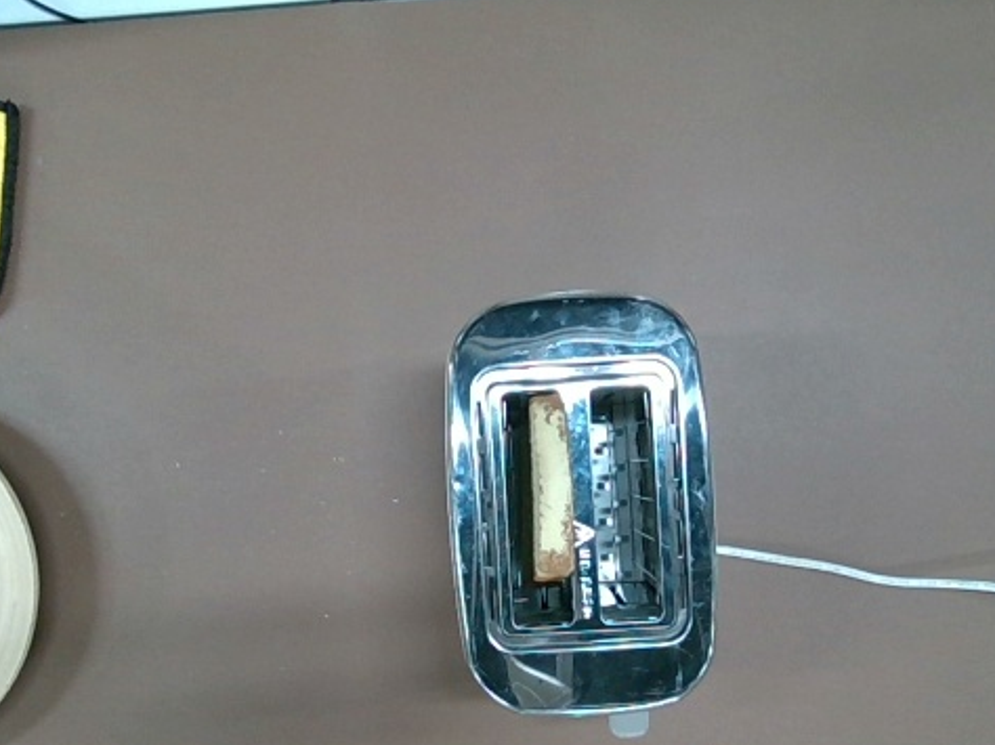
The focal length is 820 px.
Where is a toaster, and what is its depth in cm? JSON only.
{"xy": [582, 506], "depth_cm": 47.8}
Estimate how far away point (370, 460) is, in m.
0.661
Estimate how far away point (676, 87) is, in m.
0.651
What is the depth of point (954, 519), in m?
0.648
